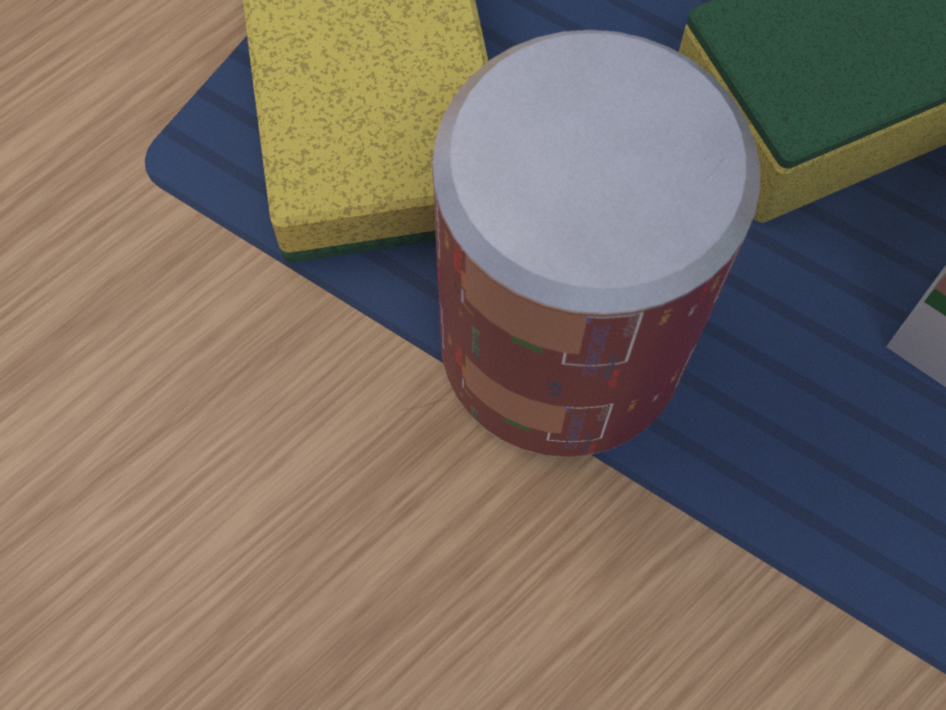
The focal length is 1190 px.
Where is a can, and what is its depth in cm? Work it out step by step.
Location: (584, 234)
Edges: (433, 174), (714, 303)
Span in pixels = √((714 - 433)² + (303 - 174)²) = 309 px
Real span ≈ 7.2 cm
Depth = focal length × real span / span in pixels = 1190 × 7.2 / 309 = 27.7 cm
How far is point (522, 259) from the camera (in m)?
0.256
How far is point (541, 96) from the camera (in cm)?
27.2
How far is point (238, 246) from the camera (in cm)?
38.1
